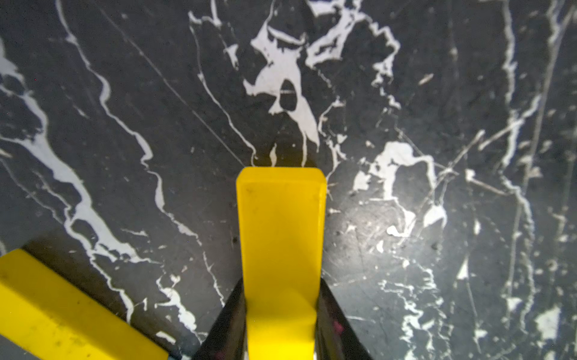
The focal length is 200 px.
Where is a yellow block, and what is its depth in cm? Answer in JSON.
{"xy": [281, 195], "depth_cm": 6.4}
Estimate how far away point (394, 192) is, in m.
0.078
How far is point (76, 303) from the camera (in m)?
0.098
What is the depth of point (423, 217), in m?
0.081
